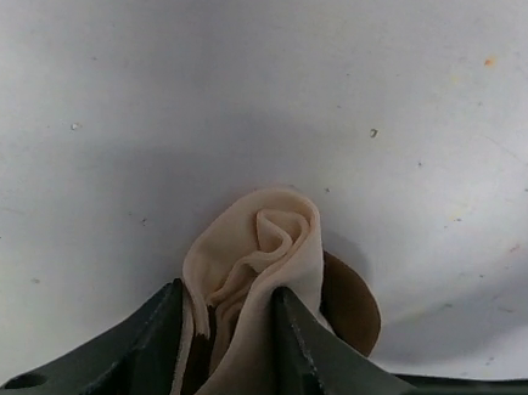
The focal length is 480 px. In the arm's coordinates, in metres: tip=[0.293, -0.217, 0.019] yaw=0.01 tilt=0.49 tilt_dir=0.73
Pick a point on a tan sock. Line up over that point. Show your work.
Tan sock: at (262, 247)
Going straight down, the gripper lands at: (228, 295)
Error right in the image ≈ 0.012 m
Error up in the image ≈ 0.014 m
Image right, in the arm's axes = (cos(yaw), sin(yaw)) = (cos(0.01), sin(0.01)) = (1.000, 0.010)
Image up, in the arm's axes = (-sin(yaw), cos(yaw)) = (-0.010, 1.000)
Move = error right × image right + error up × image up = 0.012 × (1.000, 0.010) + 0.014 × (-0.010, 1.000) = (0.012, 0.014) m
New position = tip + move = (0.293, -0.217) + (0.012, 0.014) = (0.305, -0.203) m
Length of the move = √(0.012² + 0.014²) = 0.018 m
Lined up already (within 0.02 m)? 0.018 < 0.02, so yes
